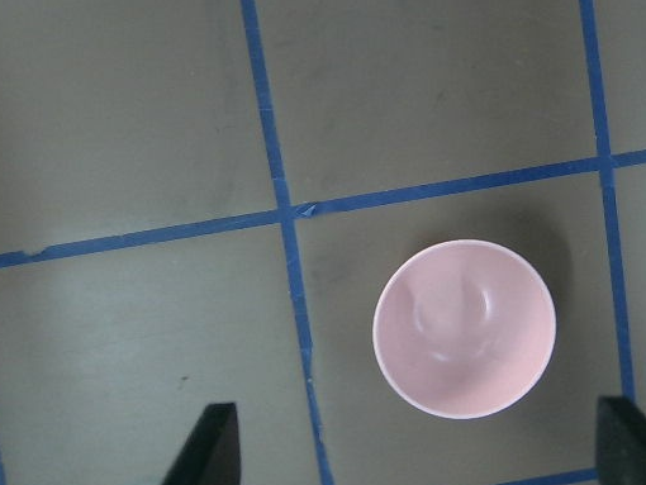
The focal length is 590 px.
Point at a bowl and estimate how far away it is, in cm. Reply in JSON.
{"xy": [464, 321], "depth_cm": 43.0}
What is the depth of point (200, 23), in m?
0.405
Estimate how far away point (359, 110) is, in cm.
41.6
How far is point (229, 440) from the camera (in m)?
0.137
